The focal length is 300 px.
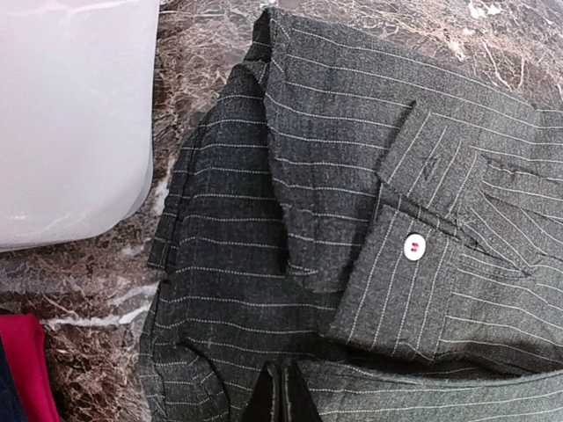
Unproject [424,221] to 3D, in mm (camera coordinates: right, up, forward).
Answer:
(71, -4, 131)

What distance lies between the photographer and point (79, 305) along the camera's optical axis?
0.126 meters

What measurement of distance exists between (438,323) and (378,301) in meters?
0.036

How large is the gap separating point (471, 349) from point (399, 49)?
169 mm

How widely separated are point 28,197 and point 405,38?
21.6cm

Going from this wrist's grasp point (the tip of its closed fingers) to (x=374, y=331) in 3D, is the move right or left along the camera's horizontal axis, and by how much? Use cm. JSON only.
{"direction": "right", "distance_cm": 4.1}

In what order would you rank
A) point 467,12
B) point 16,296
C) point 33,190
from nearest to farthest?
point 33,190, point 16,296, point 467,12

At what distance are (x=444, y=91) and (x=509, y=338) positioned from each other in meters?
0.145

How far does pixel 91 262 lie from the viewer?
0.129 meters

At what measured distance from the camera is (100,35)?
115 mm

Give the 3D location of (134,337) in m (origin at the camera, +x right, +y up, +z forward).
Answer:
(-0.067, -0.060, 0.125)

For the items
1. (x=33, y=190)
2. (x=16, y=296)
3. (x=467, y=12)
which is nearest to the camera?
(x=33, y=190)

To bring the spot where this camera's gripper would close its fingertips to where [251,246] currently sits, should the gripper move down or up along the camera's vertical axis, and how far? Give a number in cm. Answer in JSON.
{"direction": "up", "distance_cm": 3.9}

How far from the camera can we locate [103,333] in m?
0.125

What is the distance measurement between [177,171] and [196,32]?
0.084 metres

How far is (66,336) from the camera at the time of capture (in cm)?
12.3

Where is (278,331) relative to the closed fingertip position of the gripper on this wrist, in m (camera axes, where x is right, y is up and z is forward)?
(-0.001, 0.003, 0.030)

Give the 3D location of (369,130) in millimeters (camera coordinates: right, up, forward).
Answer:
(47, 40, 139)

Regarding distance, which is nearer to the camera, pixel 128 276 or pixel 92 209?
pixel 92 209

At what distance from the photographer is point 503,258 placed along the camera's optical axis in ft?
0.426

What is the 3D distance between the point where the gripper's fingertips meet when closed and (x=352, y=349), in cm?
4.2

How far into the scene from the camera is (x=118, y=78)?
0.112m

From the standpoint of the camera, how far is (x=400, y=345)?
118 mm

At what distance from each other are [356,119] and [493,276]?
110 mm

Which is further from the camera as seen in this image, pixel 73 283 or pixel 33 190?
pixel 73 283

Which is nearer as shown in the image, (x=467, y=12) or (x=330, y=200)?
(x=330, y=200)

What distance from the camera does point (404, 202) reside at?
0.132m
